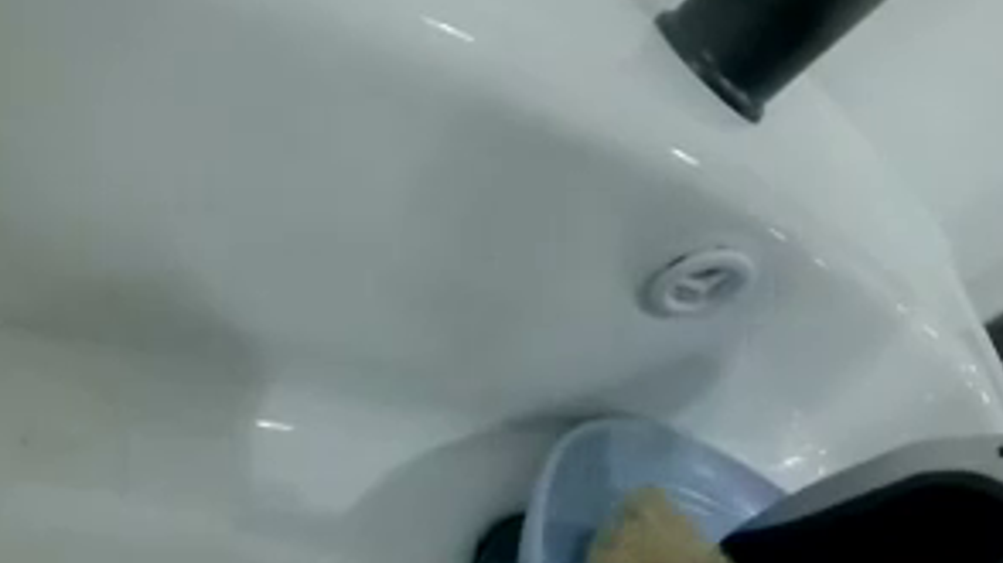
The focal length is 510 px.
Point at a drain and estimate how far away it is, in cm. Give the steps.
Position in the image: (694, 284)
Edges: (642, 302), (752, 266)
Size in pixels = sqrt((752 - 642)^2 + (302 - 266)^2) = 116 px
True size ≈ 3.3 cm
Distance = focal length * true size / size in pixels = 510 * 3.3 / 116 = 14.5 cm
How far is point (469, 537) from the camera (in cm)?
16.9
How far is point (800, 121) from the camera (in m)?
0.180
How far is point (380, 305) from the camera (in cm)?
12.1
